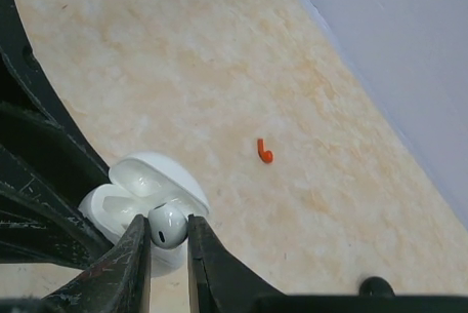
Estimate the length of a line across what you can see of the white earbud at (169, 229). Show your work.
Real size ≈ 1.5 cm
Edges: (164, 204), (173, 248)
Size in the image = √((173 - 164)² + (248 - 204)²) = 45 px
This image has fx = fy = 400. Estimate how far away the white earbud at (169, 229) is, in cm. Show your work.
Distance = focal length × real size / size in the image = 400 × 1.5 / 45 = 13.3 cm
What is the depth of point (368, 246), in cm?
52.4
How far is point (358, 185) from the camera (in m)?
0.560
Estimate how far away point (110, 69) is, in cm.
43.6
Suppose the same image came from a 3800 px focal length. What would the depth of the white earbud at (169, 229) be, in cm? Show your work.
Distance = focal length × real size / size in the image = 3800 × 1.5 / 45 = 126.7 cm
